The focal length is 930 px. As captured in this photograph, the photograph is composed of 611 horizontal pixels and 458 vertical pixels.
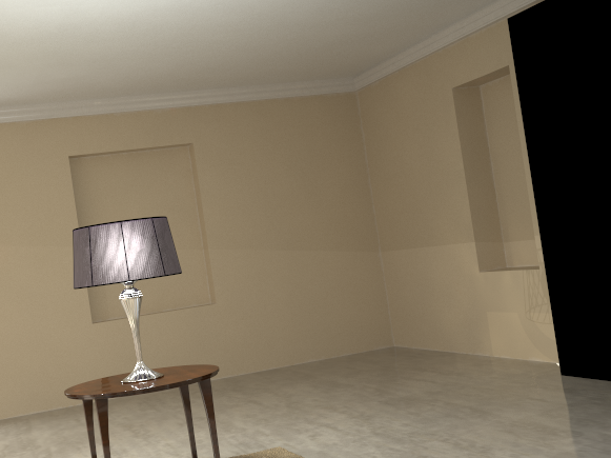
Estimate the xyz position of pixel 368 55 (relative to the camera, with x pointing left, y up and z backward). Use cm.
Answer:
(-48, 134, -730)

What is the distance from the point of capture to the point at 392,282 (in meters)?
8.05

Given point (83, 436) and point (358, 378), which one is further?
point (358, 378)

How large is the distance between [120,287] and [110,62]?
208 centimetres

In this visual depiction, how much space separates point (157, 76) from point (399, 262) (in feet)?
8.48

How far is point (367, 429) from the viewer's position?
4.82m

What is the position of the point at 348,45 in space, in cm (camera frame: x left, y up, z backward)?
(-31, 133, -682)

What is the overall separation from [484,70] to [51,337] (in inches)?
148

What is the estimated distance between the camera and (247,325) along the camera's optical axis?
25.2 ft

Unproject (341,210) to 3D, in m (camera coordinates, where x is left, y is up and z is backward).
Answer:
(-0.30, 0.16, -8.08)

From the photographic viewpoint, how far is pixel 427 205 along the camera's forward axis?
24.1ft

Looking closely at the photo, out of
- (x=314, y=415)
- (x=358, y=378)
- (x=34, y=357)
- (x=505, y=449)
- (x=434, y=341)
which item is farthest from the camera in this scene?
(x=434, y=341)

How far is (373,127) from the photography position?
8012mm

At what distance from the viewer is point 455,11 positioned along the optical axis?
20.6 feet

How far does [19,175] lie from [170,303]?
161cm

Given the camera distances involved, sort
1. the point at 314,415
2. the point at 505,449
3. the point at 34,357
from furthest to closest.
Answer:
the point at 34,357
the point at 314,415
the point at 505,449

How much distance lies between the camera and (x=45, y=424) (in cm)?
635

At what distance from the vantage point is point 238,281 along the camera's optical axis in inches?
302

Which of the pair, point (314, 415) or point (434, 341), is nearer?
point (314, 415)

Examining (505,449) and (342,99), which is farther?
(342,99)

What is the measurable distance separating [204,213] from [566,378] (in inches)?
129

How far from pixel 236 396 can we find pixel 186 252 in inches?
63.5

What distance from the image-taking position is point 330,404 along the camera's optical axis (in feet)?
18.6
